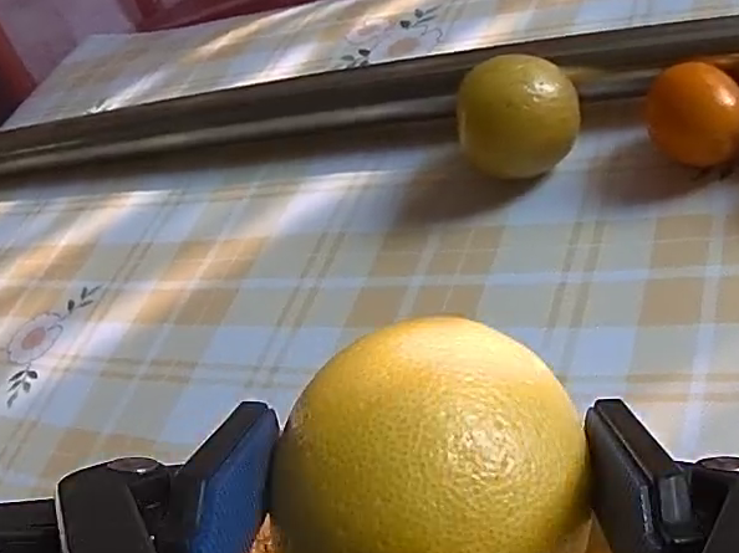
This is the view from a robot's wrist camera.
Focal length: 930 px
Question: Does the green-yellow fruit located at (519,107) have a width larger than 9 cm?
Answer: No.

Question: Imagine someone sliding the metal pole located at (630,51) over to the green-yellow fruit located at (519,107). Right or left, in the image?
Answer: Left.

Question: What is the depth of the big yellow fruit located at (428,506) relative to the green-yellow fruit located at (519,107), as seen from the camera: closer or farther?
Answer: Closer.

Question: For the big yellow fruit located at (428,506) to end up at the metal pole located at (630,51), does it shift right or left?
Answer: Right.

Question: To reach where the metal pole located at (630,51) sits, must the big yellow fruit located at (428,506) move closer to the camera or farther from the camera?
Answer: Farther.

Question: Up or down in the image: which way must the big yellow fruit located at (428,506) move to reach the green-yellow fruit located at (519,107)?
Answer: Up.

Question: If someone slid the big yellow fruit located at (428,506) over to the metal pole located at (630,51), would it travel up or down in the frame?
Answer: Up.

